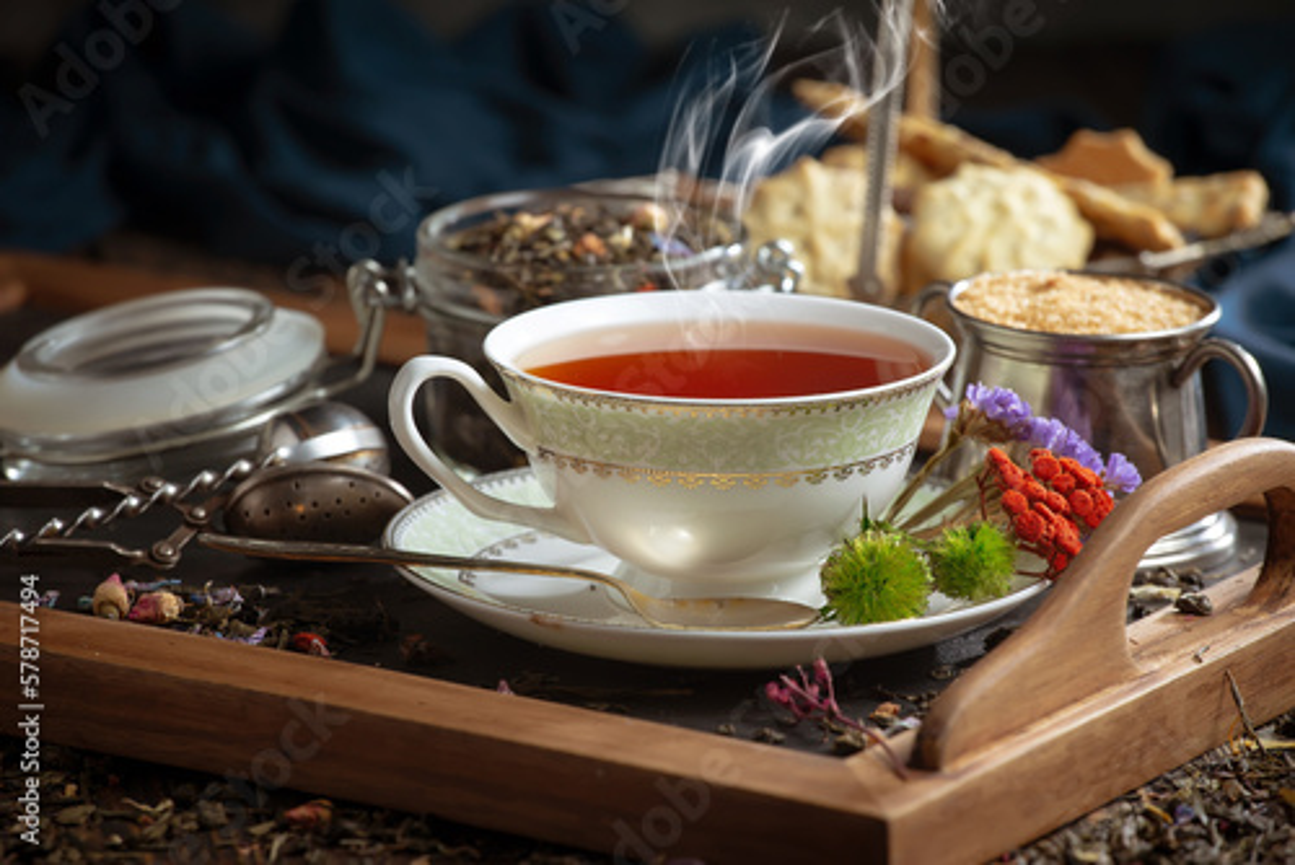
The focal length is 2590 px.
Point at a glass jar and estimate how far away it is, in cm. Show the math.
Location: (529, 283)
Opposite edges: (428, 332), (736, 224)
Apparent size = √((736 − 428)² + (332 − 224)²) = 326 px
True size ≈ 8.8 cm
Depth = focal length × true size ÷ apparent size = 2590 × 8.8 ÷ 326 = 69.9 cm
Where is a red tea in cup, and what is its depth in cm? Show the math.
Location: (742, 366)
Opposite edges: (529, 371), (928, 361)
Apparent size = √((928 − 529)² + (371 − 361)²) = 399 px
True size ≈ 9.3 cm
Depth = focal length × true size ÷ apparent size = 2590 × 9.3 ÷ 399 = 60.4 cm
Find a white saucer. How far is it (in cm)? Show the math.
Location: (622, 625)
Opposite edges: (384, 542), (1037, 594)
Apparent size = √((1037 − 384)² + (594 − 542)²) = 655 px
True size ≈ 14.2 cm
Depth = focal length × true size ÷ apparent size = 2590 × 14.2 ÷ 655 = 56.1 cm
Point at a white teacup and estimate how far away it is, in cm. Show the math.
Location: (698, 446)
Opposite edges: (392, 426), (915, 436)
Apparent size = √((915 − 392)² + (436 − 426)²) = 523 px
True size ≈ 11.6 cm
Depth = focal length × true size ÷ apparent size = 2590 × 11.6 ÷ 523 = 57.4 cm
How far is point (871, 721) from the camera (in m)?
0.54
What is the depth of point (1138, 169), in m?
1.02
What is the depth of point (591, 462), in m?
0.57
